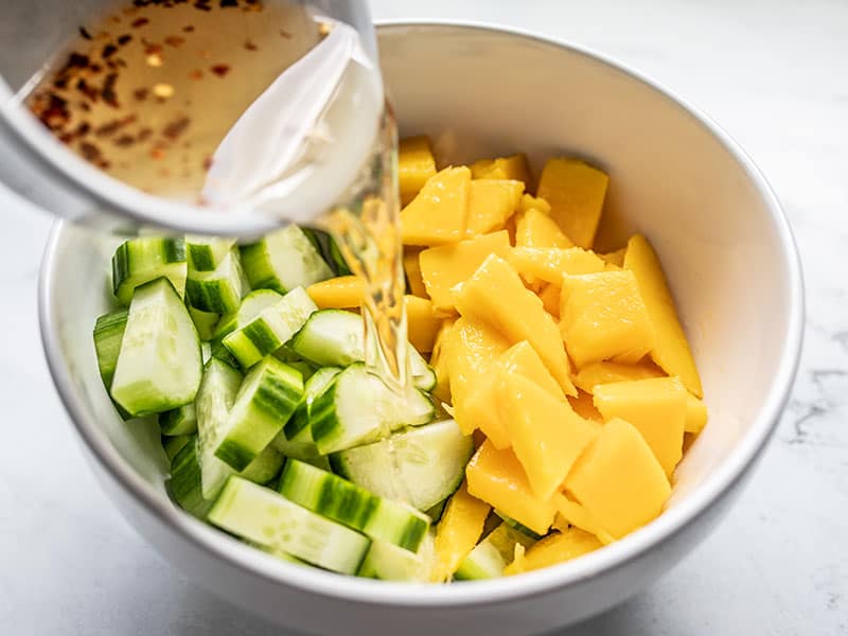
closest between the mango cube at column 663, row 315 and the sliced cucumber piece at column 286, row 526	the sliced cucumber piece
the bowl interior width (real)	19.6 centimeters
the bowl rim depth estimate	31.4 centimeters
